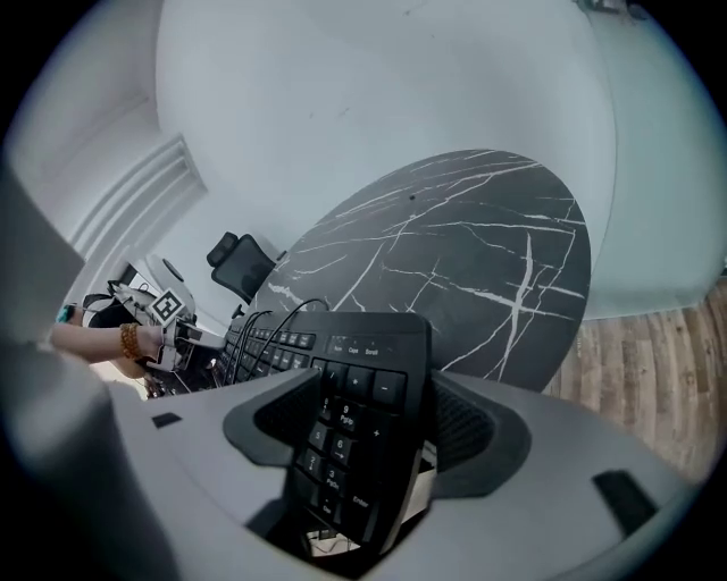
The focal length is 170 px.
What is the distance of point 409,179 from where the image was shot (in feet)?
1.330

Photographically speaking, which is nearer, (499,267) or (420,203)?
(499,267)

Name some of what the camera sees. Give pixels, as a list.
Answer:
- keyboard (351, 443)

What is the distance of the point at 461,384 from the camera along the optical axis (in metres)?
0.073

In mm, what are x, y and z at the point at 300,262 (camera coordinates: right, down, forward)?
(-185, -71, 455)

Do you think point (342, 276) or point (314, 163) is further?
point (314, 163)

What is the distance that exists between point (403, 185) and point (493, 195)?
0.266 m

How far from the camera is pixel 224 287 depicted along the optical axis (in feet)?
4.709

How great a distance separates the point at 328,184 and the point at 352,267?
2.289 ft

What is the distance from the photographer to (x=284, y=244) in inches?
56.97

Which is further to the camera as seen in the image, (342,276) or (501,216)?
(342,276)

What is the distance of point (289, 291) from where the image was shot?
0.364m

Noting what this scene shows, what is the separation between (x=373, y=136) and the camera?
494 millimetres

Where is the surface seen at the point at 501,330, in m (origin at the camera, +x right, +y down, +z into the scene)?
(0.089, 0.028, 0.095)

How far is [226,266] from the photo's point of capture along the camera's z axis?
1.317 metres

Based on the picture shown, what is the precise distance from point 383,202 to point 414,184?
8.6cm

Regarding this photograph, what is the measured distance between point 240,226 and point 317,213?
121.4cm

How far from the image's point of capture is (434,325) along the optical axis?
5.06 inches
